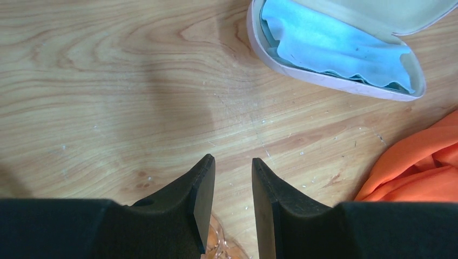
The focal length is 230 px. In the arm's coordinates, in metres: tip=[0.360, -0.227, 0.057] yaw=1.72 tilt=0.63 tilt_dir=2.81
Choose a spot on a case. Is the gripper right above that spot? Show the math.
Case: pixel (388, 19)
Going straight down, the gripper lands at: (214, 136)
Gap right in the image ≈ 0.147 m
Gap up in the image ≈ 0.095 m
Image right, in the arm's axes = (cos(yaw), sin(yaw)) = (cos(1.72), sin(1.72)) = (-0.149, 0.989)
Image up, in the arm's axes = (-sin(yaw), cos(yaw)) = (-0.989, -0.149)
Move = gap right × image right + gap up × image up = 0.147 × (-0.149, 0.989) + 0.095 × (-0.989, -0.149) = (-0.116, 0.131) m
New position = tip + move = (0.360, -0.227) + (-0.116, 0.131) = (0.244, -0.096) m
Length of the move = √((-0.116)² + 0.131²) = 0.175 m
Lined up (within 0.02 m)? 0.175 ≥ 0.02, so no
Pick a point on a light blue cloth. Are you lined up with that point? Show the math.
Light blue cloth: pixel (318, 45)
Going straight down, the gripper lands at: (214, 136)
Gap right in the image ≈ 0.078 m
Gap up in the image ≈ 0.072 m
Image right, in the arm's axes = (cos(yaw), sin(yaw)) = (cos(1.72), sin(1.72)) = (-0.149, 0.989)
Image up, in the arm's axes = (-sin(yaw), cos(yaw)) = (-0.989, -0.149)
Move = gap right × image right + gap up × image up = 0.078 × (-0.149, 0.989) + 0.072 × (-0.989, -0.149) = (-0.083, 0.066) m
New position = tip + move = (0.360, -0.227) + (-0.083, 0.066) = (0.277, -0.161) m
Length of the move = √((-0.083)² + 0.066²) = 0.106 m
Lined up (within 0.02 m)? 0.106 ≥ 0.02, so no
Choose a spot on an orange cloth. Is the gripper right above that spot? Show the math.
Orange cloth: pixel (414, 172)
Going straight down, the gripper lands at: (214, 136)
Gap right in the image ≈ 0.223 m
Gap up in the image ≈ -0.058 m
Image right, in the arm's axes = (cos(yaw), sin(yaw)) = (cos(1.72), sin(1.72)) = (-0.149, 0.989)
Image up, in the arm's axes = (-sin(yaw), cos(yaw)) = (-0.989, -0.149)
Move = gap right × image right + gap up × image up = 0.223 × (-0.149, 0.989) + (-0.058) × (-0.989, -0.149) = (0.024, 0.229) m
New position = tip + move = (0.360, -0.227) + (0.024, 0.229) = (0.384, 0.002) m
Length of the move = √(0.024² + 0.229²) = 0.230 m
Lined up (within 0.02 m)? 0.230 ≥ 0.02, so no
